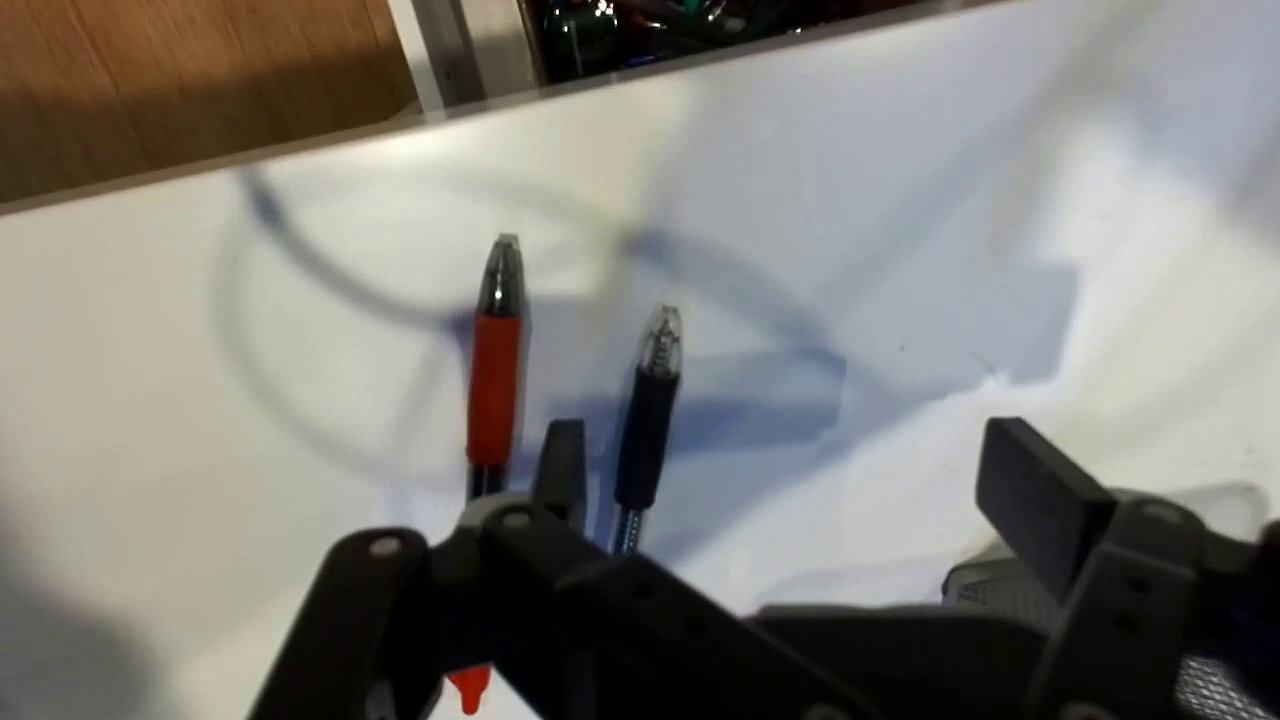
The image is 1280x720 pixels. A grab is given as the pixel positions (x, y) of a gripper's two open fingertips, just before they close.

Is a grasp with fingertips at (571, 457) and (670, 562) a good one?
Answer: No

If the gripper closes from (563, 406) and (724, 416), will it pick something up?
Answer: Yes

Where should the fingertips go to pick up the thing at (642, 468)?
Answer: [[578, 419], [705, 432]]

